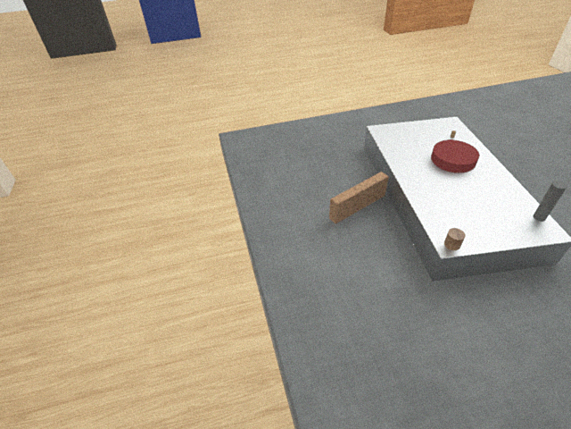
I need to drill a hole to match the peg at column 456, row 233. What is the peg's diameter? 14 mm
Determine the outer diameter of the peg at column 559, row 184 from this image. 11 mm
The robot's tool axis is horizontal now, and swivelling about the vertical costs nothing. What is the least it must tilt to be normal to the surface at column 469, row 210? 90°
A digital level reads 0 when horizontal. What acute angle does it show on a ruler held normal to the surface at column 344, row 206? 0°
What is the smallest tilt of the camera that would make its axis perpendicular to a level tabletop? 46°
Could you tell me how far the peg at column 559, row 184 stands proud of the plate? 37 mm
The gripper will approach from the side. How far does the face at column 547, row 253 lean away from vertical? 0°
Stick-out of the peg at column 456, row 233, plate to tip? 13 mm
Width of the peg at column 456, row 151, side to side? 46 mm
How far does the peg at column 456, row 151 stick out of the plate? 11 mm
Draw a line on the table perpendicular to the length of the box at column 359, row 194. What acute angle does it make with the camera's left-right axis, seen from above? 57°
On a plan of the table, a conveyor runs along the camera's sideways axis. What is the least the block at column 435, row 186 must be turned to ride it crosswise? 5°
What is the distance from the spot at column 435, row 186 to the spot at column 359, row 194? 74 mm
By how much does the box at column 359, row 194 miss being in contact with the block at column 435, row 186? 4 mm
